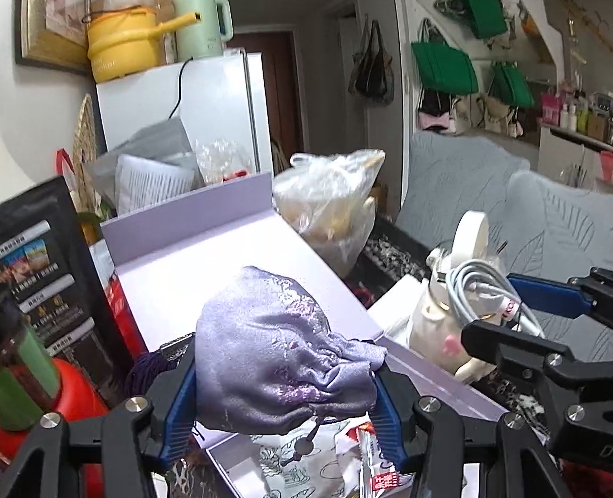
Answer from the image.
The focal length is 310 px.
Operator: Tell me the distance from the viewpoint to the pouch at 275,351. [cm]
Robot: 8.3
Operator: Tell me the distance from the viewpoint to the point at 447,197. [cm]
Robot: 81.6
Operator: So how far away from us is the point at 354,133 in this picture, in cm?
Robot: 268.4
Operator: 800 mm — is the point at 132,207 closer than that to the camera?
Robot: Yes.
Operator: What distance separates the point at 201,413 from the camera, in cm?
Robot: 8.4
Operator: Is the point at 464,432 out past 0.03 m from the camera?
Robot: Yes.
